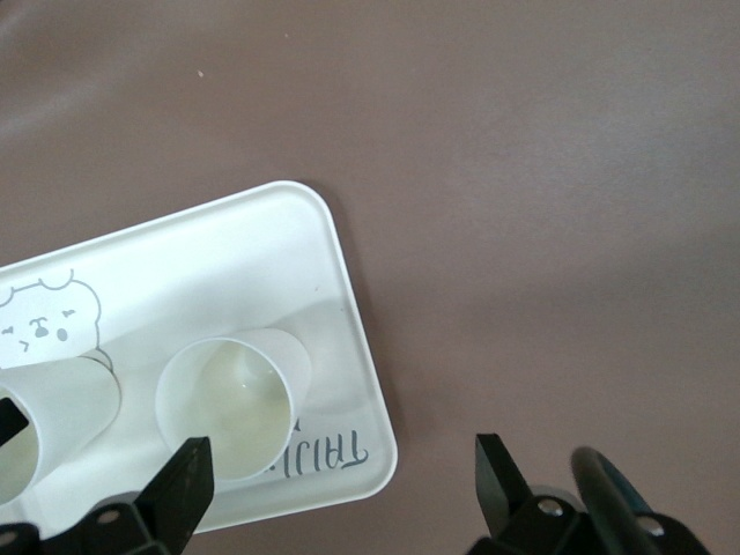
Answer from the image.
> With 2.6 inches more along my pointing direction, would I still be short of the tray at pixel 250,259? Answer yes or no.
yes
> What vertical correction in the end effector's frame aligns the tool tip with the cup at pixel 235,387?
The up/down move of the end effector in its own frame that lines it up with the cup at pixel 235,387 is 1.4 inches down.
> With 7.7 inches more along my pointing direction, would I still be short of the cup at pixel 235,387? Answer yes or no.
no
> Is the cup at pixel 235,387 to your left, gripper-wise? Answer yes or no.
yes
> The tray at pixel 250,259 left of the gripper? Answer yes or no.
yes
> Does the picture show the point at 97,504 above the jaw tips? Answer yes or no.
No.
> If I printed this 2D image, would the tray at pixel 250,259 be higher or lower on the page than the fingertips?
In the 2D image, the tray at pixel 250,259 appears higher than the fingertips.
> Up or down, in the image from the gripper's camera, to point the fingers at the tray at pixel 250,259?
Seen from the hand camera, aiming at the tray at pixel 250,259 calls for a shift up.
